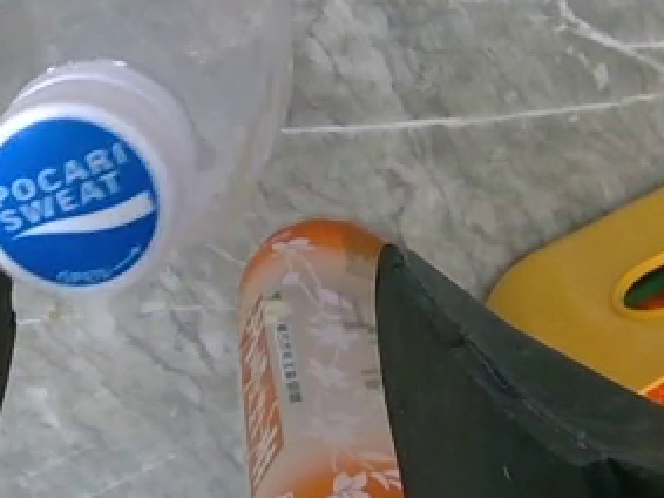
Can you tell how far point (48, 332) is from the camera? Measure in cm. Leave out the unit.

37.2

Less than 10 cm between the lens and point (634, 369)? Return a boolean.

false

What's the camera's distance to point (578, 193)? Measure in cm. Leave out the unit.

37.1

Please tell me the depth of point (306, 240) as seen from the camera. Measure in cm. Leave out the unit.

33.8

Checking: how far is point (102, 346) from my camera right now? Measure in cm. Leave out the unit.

37.7

